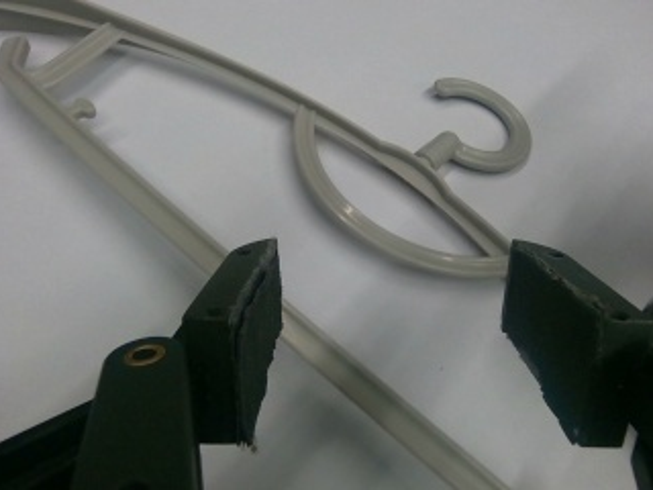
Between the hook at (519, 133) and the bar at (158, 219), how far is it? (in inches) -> Somewhere around 7 inches.
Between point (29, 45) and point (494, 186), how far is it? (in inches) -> Somewhere around 10 inches.
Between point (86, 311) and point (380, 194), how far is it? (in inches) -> Somewhere around 5 inches.
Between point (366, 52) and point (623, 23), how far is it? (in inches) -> Somewhere around 9 inches.
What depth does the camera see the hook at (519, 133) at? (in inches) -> 9 inches, roughly.
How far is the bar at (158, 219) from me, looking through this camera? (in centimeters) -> 18 centimeters from the camera.
